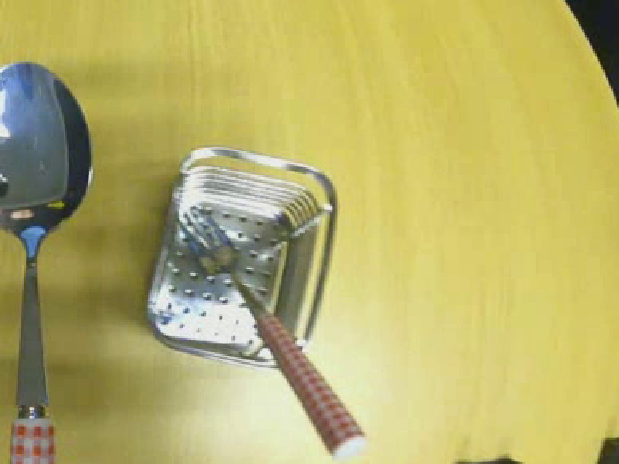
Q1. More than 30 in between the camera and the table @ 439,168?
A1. no

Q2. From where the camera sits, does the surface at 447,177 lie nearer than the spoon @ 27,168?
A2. no

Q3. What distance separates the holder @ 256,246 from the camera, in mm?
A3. From the viewpoint of this photo, the holder @ 256,246 is 321 mm away.

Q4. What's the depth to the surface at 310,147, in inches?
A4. The surface at 310,147 appears at a camera distance of 14 in.

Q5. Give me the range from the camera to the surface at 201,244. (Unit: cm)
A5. The camera sees the surface at 201,244 at a depth of 31 cm.

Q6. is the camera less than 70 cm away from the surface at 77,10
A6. yes

